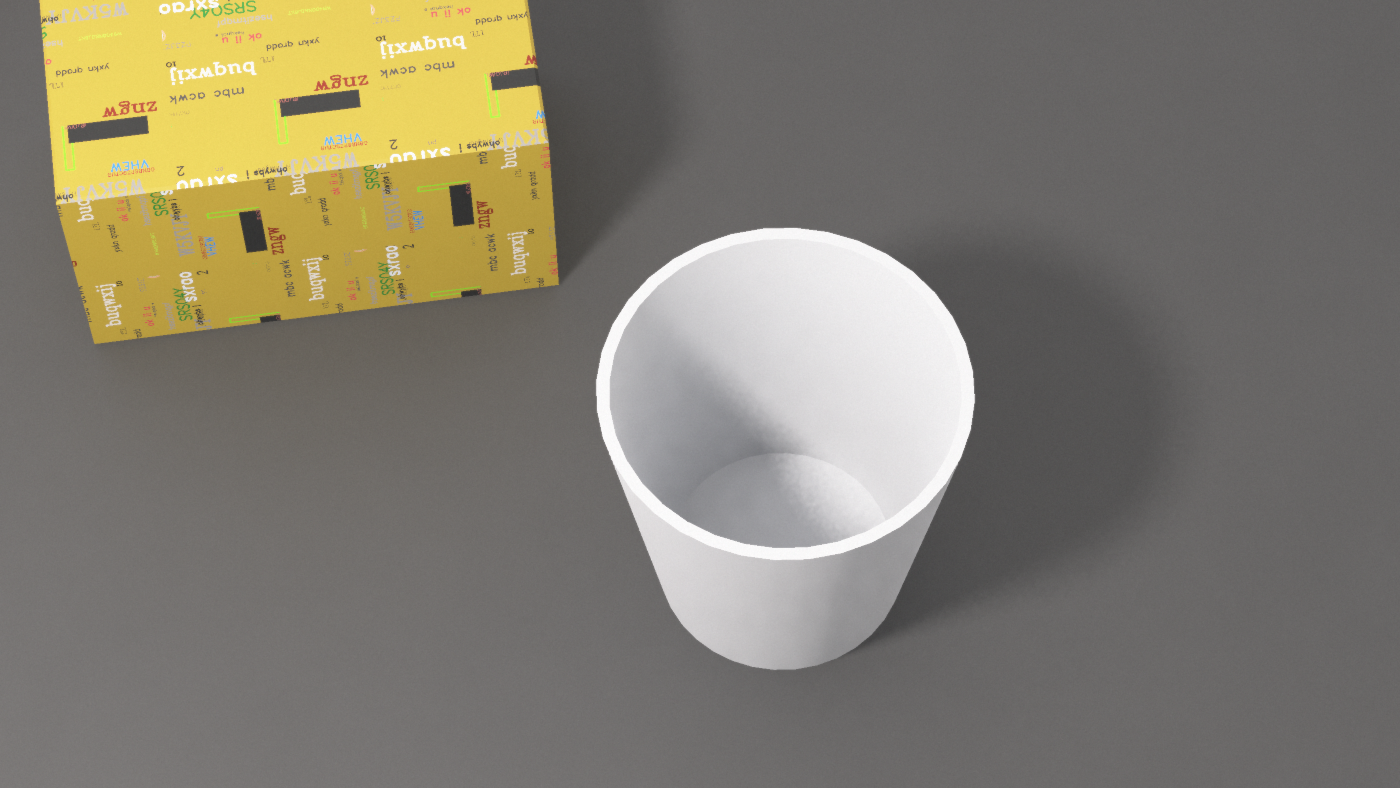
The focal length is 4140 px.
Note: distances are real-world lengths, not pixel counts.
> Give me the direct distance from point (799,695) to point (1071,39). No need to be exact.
Approximately 21 centimetres.
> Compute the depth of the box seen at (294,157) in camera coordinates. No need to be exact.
Approximately 102 centimetres.
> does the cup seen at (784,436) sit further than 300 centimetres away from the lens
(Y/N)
N.
